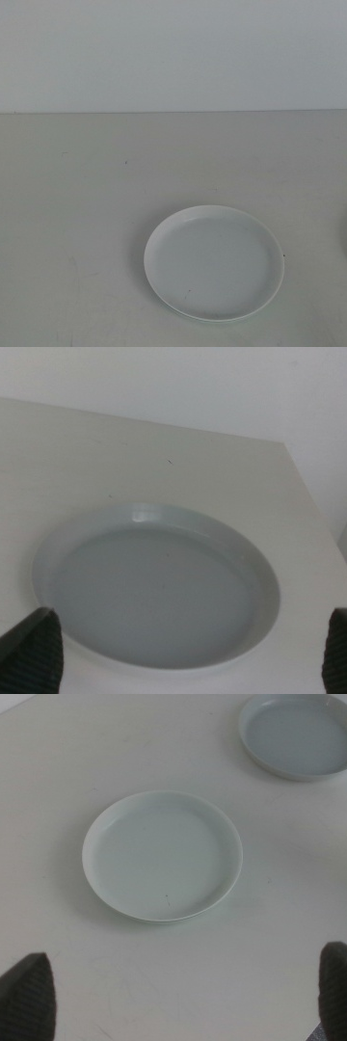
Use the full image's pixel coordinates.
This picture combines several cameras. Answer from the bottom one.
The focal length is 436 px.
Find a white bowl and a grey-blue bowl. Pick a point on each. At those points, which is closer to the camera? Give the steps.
White bowl: at (162, 854), depth ≈ 53.5 cm
Grey-blue bowl: at (304, 735), depth ≈ 66.3 cm
Comparison: 53.5 < 66.3
Closer: white bowl
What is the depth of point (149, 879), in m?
0.51
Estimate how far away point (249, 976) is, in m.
0.45
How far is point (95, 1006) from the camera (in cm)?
43.5
